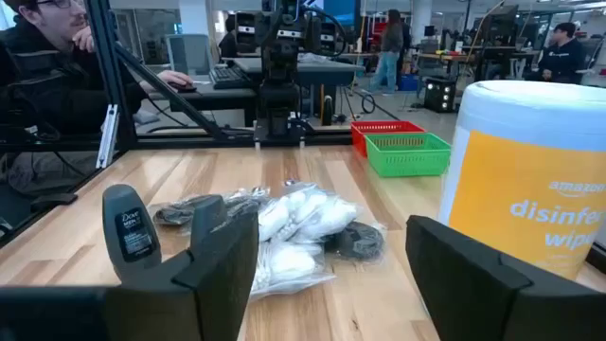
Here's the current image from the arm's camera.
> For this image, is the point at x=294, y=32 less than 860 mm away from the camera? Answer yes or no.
yes
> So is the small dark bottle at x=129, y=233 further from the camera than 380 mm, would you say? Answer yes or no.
no
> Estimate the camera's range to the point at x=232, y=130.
Its depth is about 803 mm.
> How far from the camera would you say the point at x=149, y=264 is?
The point at x=149, y=264 sits about 314 mm away.
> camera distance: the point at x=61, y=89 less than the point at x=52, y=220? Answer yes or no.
no
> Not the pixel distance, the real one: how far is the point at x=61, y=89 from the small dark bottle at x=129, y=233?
636 mm or so.
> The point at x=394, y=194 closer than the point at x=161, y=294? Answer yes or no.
no
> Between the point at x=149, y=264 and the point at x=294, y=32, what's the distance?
My estimate is 446 mm.
